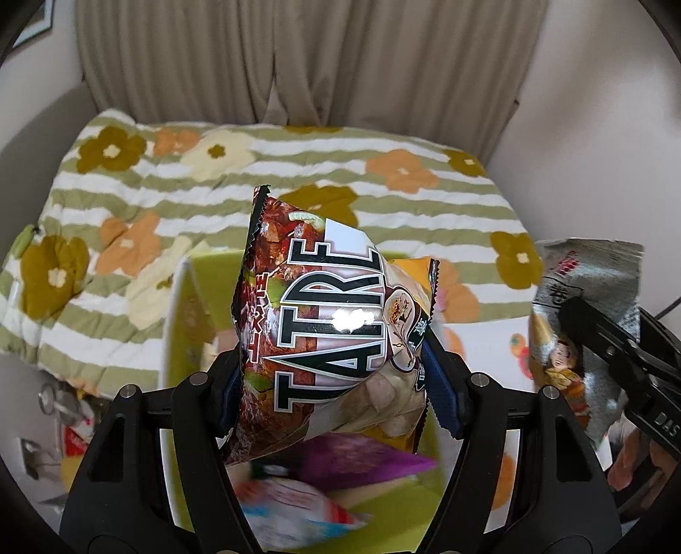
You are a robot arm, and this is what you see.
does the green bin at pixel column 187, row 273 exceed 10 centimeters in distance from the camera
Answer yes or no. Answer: yes
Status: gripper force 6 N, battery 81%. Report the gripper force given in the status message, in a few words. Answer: 6 N
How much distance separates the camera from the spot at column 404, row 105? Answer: 107.7 centimeters
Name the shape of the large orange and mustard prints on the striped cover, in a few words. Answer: Flower shapes
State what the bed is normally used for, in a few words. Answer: Sleeping or resting
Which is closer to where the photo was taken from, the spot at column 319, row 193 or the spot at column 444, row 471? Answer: the spot at column 444, row 471
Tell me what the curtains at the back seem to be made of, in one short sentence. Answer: The curtains seem to be made of fabric.
